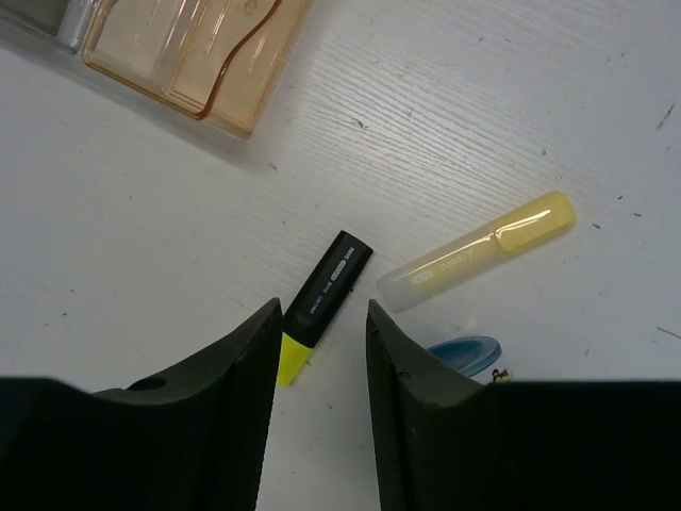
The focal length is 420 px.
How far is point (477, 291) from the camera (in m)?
0.252
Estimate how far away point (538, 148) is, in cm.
24.0
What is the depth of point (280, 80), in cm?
26.6
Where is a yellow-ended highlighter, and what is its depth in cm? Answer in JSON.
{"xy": [547, 217], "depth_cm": 23.3}
